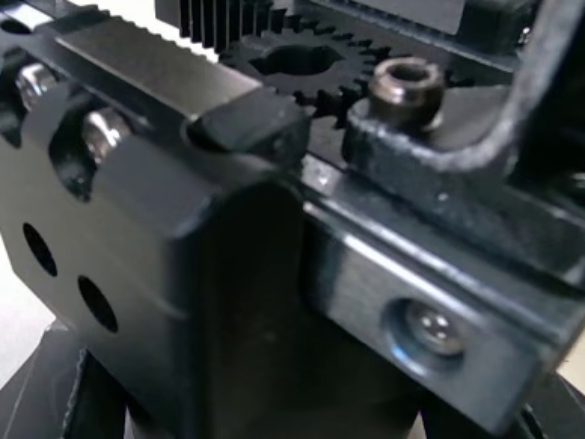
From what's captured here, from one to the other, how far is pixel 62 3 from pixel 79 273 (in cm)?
3.0

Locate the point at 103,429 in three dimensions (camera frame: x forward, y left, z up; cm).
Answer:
(6.7, 2.2, -2.5)

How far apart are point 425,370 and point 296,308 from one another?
1.2 centimetres

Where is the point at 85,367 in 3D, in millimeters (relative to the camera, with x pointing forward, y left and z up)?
(65, 24, -17)

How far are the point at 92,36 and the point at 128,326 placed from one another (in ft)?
0.092

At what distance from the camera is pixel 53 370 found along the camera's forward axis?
2.54 inches

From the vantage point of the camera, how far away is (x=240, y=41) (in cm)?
6.3

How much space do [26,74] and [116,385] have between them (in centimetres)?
3.9

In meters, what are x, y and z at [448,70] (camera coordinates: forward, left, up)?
(0.067, -0.016, 0.016)

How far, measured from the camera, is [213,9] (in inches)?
3.00

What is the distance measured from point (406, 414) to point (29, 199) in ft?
0.173

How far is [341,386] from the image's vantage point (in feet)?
0.199

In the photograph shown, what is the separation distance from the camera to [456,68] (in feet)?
0.220

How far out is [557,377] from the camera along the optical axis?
7.0cm

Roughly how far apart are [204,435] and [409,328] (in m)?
0.021

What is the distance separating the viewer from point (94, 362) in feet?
0.220

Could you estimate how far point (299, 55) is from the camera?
6.3 centimetres

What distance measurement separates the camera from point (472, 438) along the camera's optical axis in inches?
2.86
